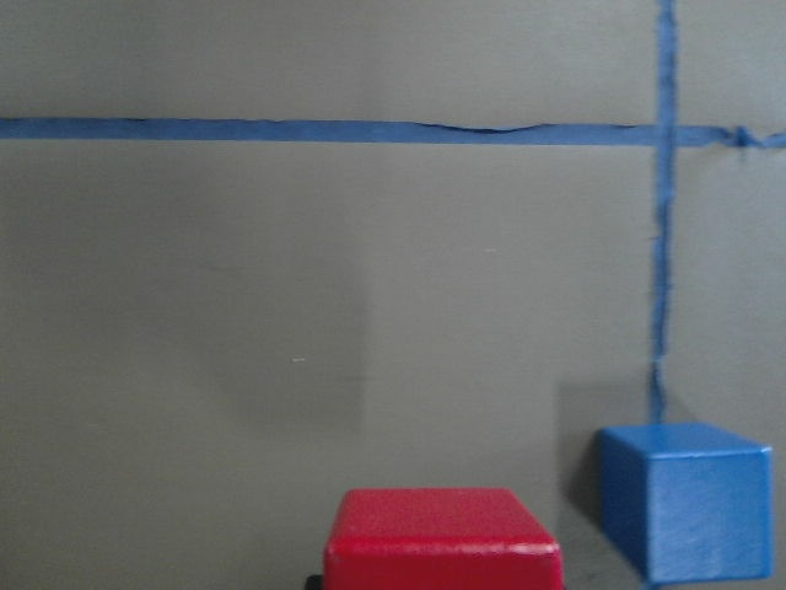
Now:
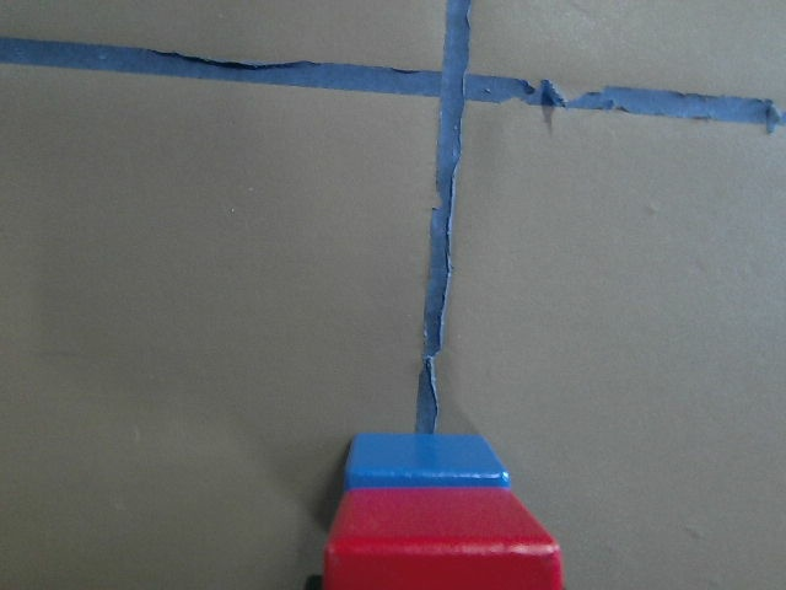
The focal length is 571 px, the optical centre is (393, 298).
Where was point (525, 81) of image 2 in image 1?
[723, 128]
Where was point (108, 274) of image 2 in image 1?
[393, 308]
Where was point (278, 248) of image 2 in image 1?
[529, 278]
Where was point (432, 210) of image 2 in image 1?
[652, 239]
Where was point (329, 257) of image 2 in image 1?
[571, 283]
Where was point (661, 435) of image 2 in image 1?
out of view
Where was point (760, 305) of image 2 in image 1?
out of view
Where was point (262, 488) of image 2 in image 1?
[526, 473]
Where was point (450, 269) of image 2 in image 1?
[669, 287]
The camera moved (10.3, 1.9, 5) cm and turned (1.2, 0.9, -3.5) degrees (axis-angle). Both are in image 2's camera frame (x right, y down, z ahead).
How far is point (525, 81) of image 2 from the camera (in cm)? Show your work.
In image 1: (723, 128)
Lens distortion: small
Without the rotation = (723, 128) rotated by (-1.2, -0.9, 3.5) degrees = (719, 162)
Disparity in x = 719 - 525 = 194 px
Pixels from centre = 719 - 393 = 326 px
Depth = (focal length * move right - pixels from centre * move ahead) / disparity = (571 * 10.3 - 326 * 5) / 194 = (5881.3 - 1630) / 194 = 4251.3 / 194 = 21.9 cm
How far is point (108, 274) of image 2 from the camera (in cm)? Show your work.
In image 1: (393, 308)
Lens distortion: small
Without the rotation = (393, 308) rotated by (-1.2, -0.9, 3.5) degrees = (383, 320)
Disparity in x = 383 - 108 = 275 px
Pixels from centre = 383 - 393 = -10 px
Depth = (focal length * move right - pixels from centre * move ahead) / disparity = (571 * 10.3 - (-10) * 5) / 275 = (5881.3 - (-50)) / 275 = 5931.3 / 275 = 21.6 cm
